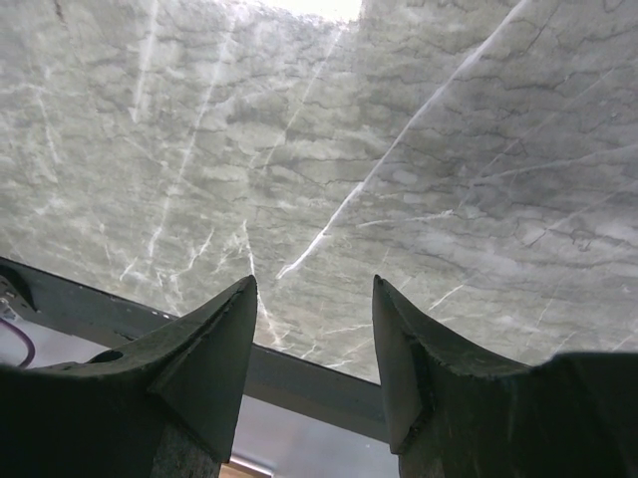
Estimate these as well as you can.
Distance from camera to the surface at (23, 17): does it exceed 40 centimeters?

no

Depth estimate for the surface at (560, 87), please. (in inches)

4.9 inches or so.

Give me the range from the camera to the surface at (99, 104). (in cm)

18.5 centimeters from the camera.

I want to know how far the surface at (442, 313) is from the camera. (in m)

Looks like 0.224 meters.

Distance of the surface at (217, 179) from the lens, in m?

Somewhere near 0.199 meters.

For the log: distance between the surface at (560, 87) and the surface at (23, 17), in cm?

roughly 21.1 centimeters

